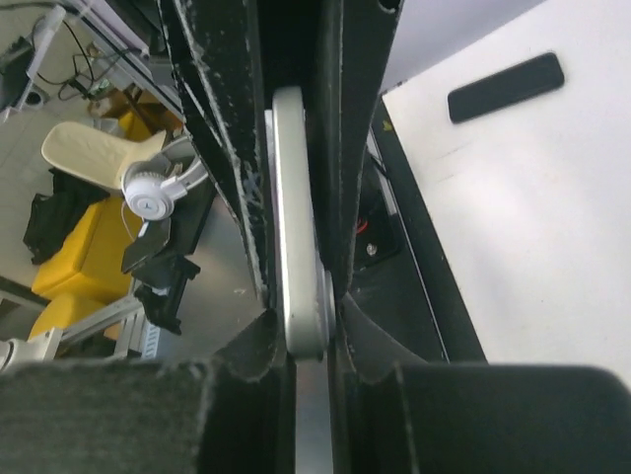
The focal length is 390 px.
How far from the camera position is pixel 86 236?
2203 millimetres

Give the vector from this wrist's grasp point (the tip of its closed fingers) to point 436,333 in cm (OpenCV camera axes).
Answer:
(13.2, 8.2, 27.0)

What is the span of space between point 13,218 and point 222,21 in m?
2.907

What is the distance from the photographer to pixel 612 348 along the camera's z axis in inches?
12.95

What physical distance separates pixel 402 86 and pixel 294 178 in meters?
0.657

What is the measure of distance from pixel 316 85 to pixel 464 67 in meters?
0.606

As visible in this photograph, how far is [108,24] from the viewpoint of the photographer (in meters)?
0.619

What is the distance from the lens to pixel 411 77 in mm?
679

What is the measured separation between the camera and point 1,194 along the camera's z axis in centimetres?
231.4

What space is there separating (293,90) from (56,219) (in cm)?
278.5

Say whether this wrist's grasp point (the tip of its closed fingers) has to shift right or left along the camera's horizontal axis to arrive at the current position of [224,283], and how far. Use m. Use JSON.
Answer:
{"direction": "left", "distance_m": 0.156}

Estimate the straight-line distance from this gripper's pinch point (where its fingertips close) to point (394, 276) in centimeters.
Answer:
34.5

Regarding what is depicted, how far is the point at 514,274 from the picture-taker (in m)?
0.406

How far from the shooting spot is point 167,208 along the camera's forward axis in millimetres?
812

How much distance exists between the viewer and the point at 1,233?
7.416ft

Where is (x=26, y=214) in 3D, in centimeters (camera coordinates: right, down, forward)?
(-183.4, -17.3, 240.1)

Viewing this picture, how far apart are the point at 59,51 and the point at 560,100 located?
0.770 meters

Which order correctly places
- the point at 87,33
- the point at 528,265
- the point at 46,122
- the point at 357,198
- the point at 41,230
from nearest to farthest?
the point at 357,198
the point at 528,265
the point at 87,33
the point at 41,230
the point at 46,122

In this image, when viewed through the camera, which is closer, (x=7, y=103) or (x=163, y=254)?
(x=7, y=103)

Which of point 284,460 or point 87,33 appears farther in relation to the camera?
point 87,33

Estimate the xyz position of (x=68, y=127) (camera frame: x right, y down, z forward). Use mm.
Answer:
(-1459, -671, 2238)

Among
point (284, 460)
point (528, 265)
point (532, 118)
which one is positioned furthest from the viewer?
point (532, 118)

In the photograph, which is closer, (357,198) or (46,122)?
(357,198)

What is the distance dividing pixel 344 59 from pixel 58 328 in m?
0.911

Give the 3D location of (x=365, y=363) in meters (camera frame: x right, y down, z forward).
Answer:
(0.009, 0.023, 0.073)

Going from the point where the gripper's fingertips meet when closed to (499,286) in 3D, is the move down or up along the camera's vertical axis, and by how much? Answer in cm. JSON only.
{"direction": "down", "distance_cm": 3.0}

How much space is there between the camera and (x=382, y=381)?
0.042 metres
